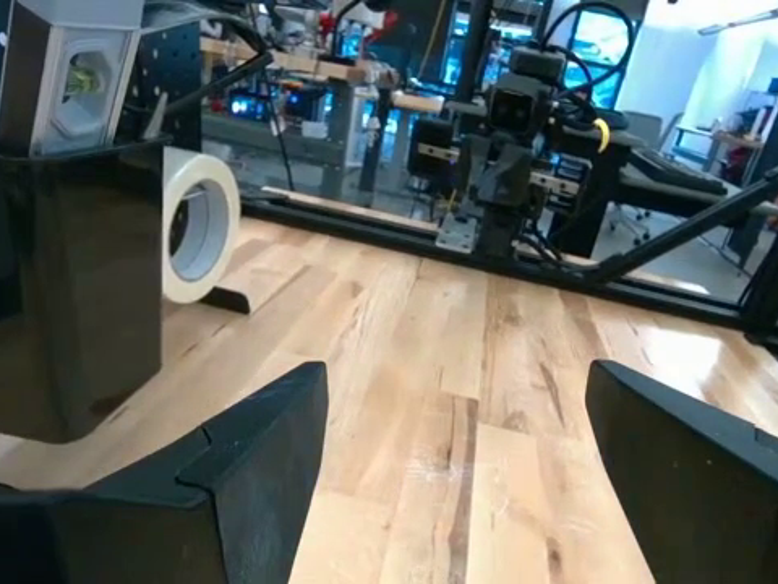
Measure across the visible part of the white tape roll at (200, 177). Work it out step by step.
True size ≈ 11.5 cm
Edge pixels: (199, 299), (202, 155)
Size in pixels = √((202 − 199)² + (299 − 155)²) = 144 px
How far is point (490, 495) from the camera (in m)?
0.334
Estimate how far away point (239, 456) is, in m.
0.067
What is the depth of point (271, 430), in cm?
7.5
